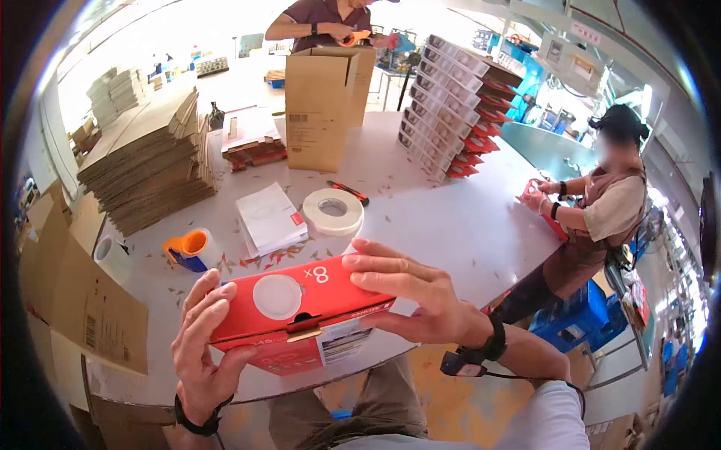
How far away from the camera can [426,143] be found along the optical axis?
89.0 centimetres

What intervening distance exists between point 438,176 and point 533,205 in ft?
1.498

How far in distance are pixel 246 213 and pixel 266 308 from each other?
19.51 inches

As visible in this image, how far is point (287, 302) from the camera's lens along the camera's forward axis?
18.6 centimetres

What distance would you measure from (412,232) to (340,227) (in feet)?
0.716

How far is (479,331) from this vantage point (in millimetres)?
229

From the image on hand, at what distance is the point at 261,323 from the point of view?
17.0 cm

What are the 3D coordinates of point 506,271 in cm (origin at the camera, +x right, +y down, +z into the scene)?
(45.7, 13.9, 65.1)

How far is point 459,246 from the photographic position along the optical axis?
0.683m

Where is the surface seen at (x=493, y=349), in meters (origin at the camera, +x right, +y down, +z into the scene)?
(0.158, 0.150, 0.228)

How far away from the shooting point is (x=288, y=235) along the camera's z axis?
577 mm

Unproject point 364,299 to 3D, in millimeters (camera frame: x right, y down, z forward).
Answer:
(-2, 60, 194)

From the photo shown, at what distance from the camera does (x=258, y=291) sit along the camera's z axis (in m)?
0.190

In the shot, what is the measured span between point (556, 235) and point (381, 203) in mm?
840

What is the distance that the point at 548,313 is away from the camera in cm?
120.6

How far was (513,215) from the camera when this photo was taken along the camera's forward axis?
2.783 ft

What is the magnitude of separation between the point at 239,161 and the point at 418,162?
729mm
